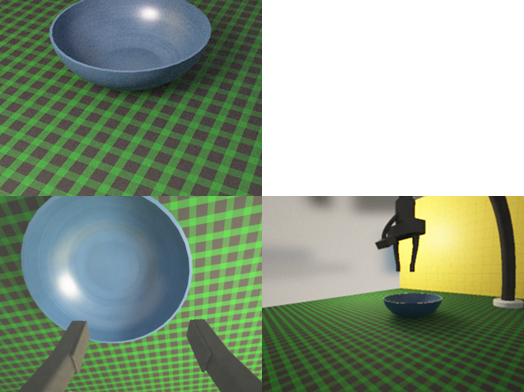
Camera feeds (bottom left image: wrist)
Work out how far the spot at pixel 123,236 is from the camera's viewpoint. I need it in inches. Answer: The camera is 7 in from the spot at pixel 123,236.
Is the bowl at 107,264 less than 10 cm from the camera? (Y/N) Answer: N
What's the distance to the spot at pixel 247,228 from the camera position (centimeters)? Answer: Its depth is about 19 cm.
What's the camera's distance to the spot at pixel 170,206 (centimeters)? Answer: About 18 cm.
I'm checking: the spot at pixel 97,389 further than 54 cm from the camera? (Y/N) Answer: N
